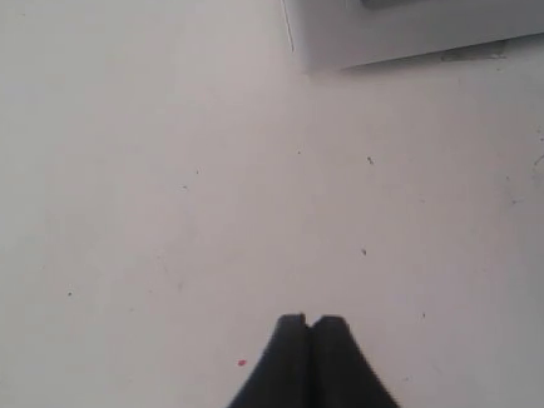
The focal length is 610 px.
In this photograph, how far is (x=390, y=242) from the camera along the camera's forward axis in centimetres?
43.2

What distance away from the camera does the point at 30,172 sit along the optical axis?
1.705 feet

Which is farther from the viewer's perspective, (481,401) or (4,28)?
(4,28)

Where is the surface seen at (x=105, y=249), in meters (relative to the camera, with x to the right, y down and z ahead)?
(-0.124, 0.034, 0.470)

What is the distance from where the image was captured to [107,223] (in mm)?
481

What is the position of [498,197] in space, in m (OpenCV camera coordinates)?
(0.162, -0.005, 0.435)

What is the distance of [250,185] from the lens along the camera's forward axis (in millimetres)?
476

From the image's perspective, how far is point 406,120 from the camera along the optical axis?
482mm

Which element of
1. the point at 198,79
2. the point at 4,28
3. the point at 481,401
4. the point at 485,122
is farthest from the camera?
the point at 4,28

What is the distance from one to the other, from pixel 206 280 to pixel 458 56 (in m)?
0.275

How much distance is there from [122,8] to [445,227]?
1.240 ft

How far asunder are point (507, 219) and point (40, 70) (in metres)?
0.427

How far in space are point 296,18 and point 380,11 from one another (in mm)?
61

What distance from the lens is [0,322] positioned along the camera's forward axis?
456 mm

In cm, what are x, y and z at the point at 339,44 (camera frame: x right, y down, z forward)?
(5.2, -12.3, 47.0)

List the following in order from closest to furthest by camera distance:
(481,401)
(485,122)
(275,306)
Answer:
(481,401)
(275,306)
(485,122)

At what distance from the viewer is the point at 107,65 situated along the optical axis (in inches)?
22.35

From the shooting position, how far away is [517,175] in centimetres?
44.1

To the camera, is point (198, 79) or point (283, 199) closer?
point (283, 199)

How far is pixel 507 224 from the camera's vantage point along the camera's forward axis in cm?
42.3

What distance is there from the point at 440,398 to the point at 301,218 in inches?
6.19

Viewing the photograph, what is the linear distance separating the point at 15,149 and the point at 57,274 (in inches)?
5.22
